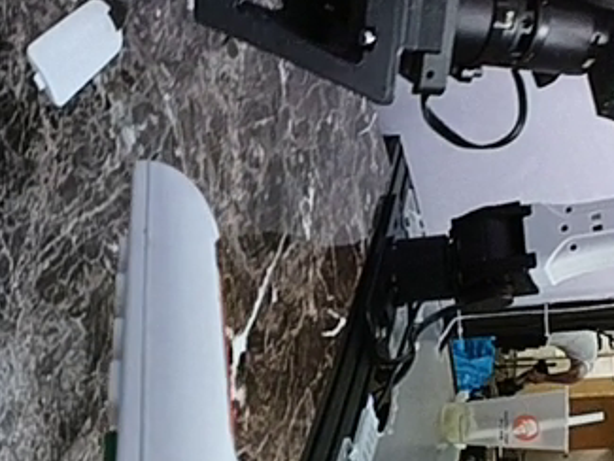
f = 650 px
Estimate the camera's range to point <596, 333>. 841 mm
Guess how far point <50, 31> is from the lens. 229 mm
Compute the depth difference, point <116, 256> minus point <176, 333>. 151 mm
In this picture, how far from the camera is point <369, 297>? 560 mm
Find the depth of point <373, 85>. 238 mm
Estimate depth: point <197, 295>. 114 mm
